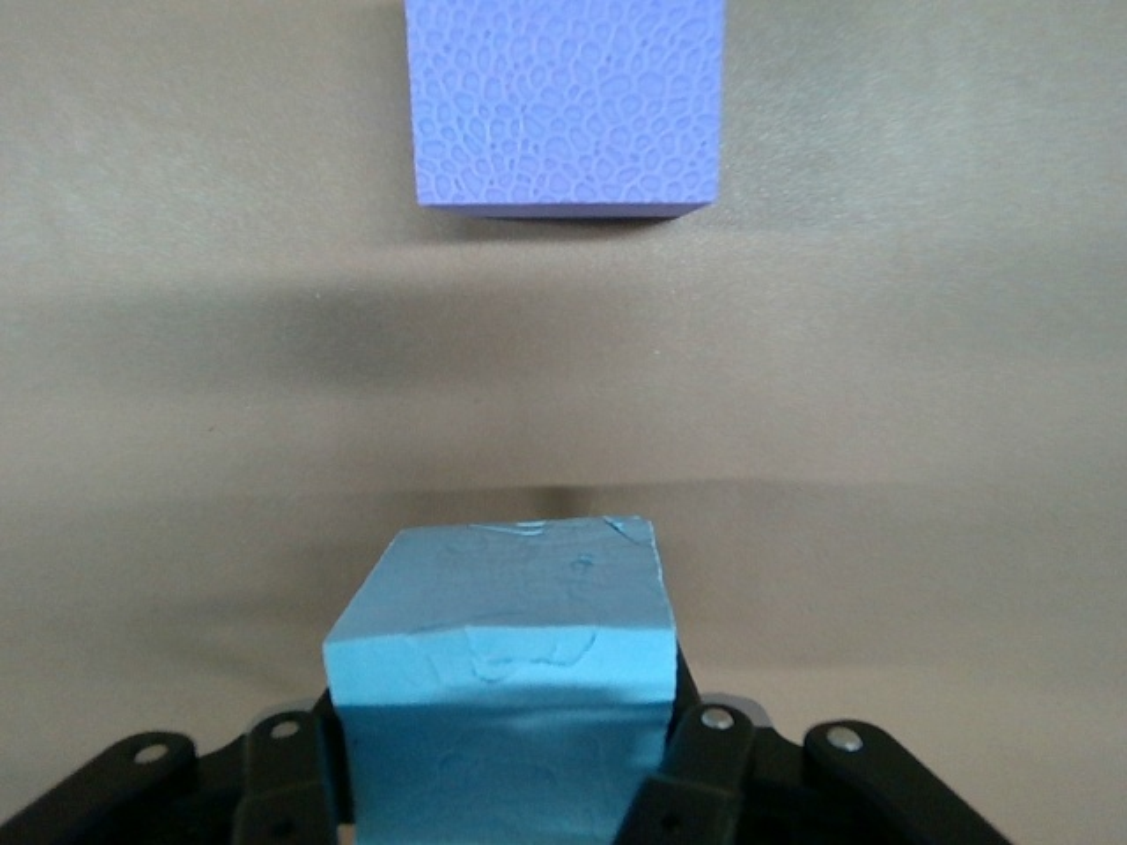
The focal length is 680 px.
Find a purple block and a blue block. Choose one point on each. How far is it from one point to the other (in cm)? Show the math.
Purple block: pixel (564, 108), depth ~ 12.2 cm
Blue block: pixel (502, 669), depth ~ 11.4 cm
Offset across the image ~ 9.9 cm
Depth offset = 12.2 - 11.4 = 0.8 cm
Distance = sqrt(offset across the image**2 + depth offset**2) = sqrt(9.9**2 + 0.8**2) = 9.9 cm
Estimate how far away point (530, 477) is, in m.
0.20
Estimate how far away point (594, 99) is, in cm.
12.2
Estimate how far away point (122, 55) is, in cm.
17.7
